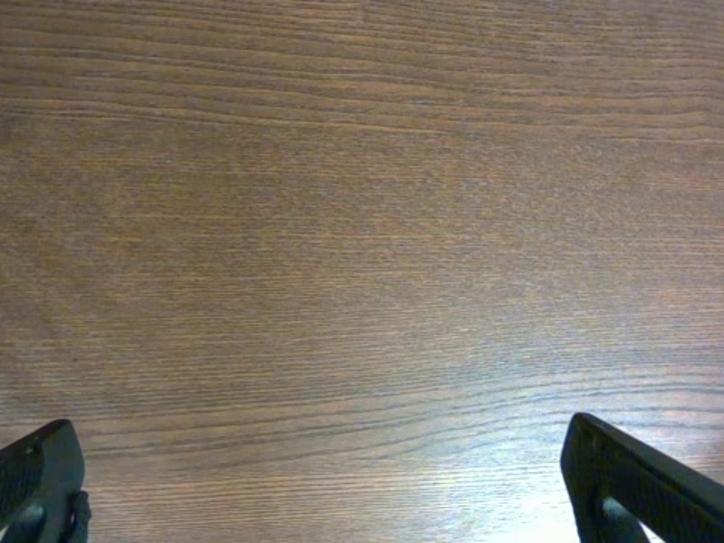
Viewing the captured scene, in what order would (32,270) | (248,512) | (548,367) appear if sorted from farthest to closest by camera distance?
(548,367) > (248,512) > (32,270)

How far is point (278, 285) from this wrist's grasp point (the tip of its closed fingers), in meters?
0.156

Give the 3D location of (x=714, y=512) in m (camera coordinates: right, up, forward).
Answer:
(0.046, -0.031, 0.067)

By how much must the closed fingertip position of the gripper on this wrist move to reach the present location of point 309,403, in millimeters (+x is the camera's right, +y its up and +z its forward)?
(-19, -34, 156)

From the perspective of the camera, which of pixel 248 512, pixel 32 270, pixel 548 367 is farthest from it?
pixel 548 367

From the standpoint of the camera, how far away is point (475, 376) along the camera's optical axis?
270mm

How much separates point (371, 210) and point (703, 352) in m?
0.215

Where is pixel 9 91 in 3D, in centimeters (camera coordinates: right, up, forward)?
(-16.3, 8.3, 21.3)

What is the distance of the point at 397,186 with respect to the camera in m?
0.254

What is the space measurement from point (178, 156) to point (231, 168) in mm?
26

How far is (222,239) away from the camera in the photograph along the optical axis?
0.778 feet

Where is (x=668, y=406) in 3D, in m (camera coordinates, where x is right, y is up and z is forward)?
(0.178, -0.079, 0.296)

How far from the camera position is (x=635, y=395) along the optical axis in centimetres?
29.1

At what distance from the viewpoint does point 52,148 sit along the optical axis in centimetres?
21.8

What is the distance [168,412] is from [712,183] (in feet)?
1.064

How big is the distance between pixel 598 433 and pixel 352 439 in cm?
18.4

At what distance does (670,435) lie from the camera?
0.298 m

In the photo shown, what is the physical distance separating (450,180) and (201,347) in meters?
0.153

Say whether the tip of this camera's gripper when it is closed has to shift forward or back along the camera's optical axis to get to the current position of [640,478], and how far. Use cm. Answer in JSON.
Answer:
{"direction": "back", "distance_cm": 1.8}

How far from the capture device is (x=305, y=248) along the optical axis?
9.69 inches

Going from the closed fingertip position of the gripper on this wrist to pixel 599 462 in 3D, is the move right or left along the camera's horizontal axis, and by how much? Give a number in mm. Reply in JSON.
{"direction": "right", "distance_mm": 49}

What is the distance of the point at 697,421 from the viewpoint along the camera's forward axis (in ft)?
0.988

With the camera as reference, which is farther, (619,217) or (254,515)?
(619,217)

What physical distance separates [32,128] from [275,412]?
0.587ft

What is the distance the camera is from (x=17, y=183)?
216 mm

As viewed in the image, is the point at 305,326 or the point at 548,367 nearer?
the point at 305,326
